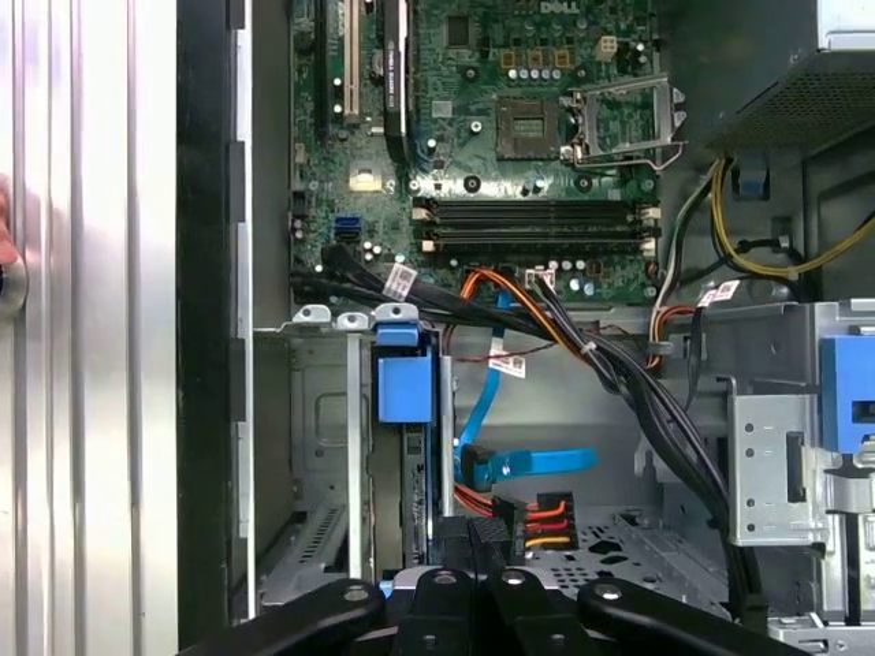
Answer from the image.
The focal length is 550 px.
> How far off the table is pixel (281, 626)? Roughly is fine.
Roughly 28 centimeters.
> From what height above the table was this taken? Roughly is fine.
Roughly 38 centimeters.
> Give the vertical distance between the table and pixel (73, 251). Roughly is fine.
Roughly 0 centimeters.
